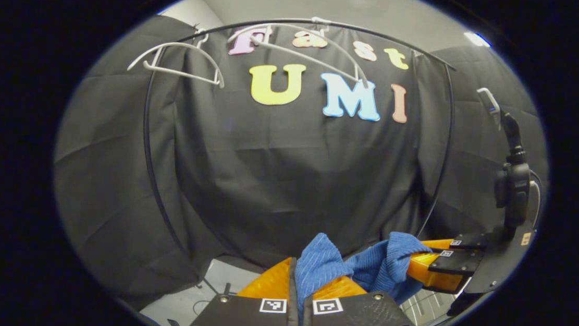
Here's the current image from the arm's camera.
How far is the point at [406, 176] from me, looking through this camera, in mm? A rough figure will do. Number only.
773
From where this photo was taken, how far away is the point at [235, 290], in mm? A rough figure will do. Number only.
843
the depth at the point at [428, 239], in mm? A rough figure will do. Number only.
750
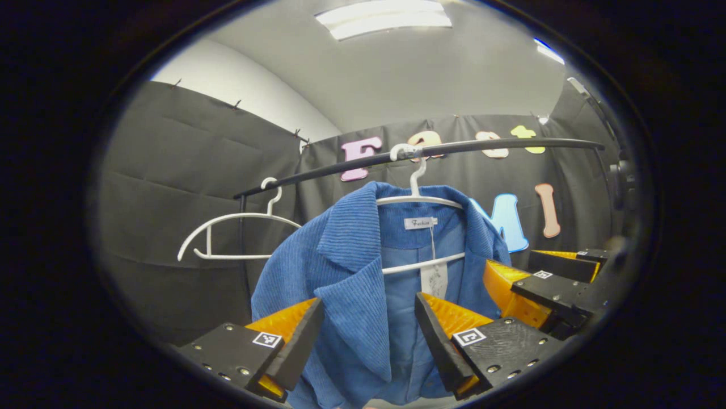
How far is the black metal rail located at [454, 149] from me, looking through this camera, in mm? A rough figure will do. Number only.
239
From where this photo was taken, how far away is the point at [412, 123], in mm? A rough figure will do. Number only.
1075
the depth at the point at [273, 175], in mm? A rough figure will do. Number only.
1087
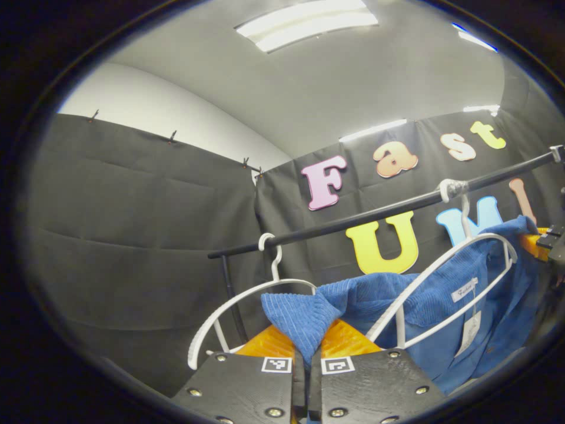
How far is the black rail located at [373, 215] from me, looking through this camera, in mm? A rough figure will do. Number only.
234
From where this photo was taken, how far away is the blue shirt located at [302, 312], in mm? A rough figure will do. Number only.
112
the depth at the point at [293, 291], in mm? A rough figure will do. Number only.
926
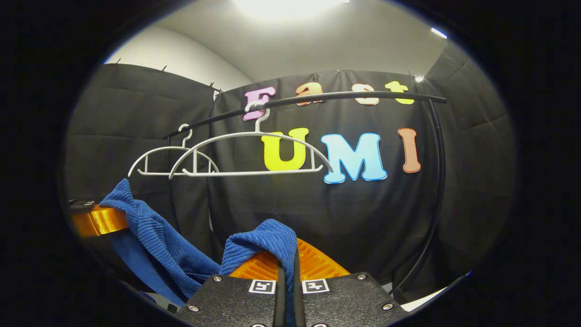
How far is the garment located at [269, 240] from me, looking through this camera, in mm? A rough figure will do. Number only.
106
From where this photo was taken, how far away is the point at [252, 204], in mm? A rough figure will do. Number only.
858
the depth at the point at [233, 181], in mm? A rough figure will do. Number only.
925
